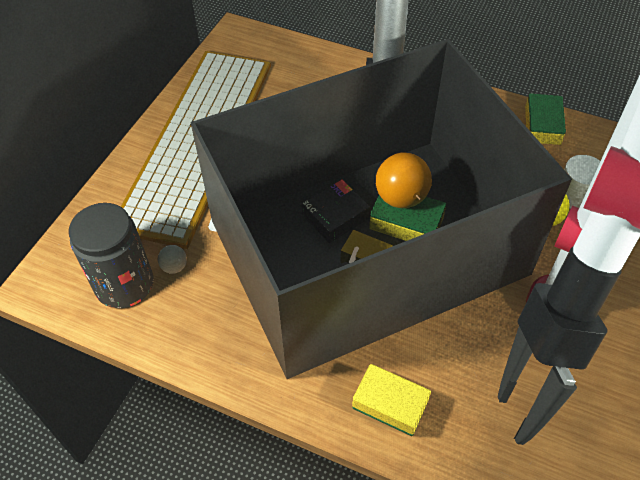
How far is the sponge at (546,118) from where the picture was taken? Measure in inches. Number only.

48.2

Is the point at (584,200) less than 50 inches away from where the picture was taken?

Yes.

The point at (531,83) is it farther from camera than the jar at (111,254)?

Yes.

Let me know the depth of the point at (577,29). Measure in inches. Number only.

104.3

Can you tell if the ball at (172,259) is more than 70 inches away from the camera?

No.

